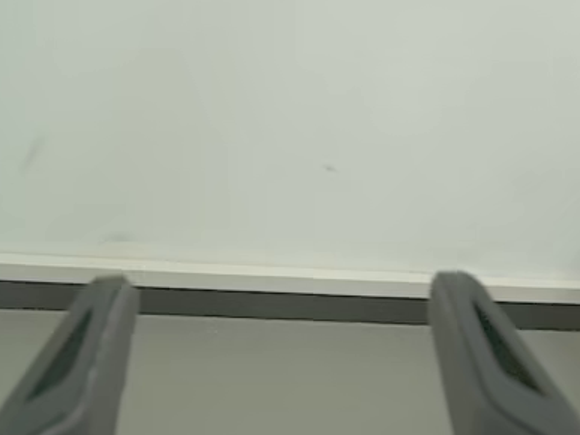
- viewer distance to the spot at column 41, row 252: 74.1 centimetres.
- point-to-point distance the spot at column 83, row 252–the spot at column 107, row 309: 67.5 centimetres.
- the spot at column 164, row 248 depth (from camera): 75.5 centimetres.
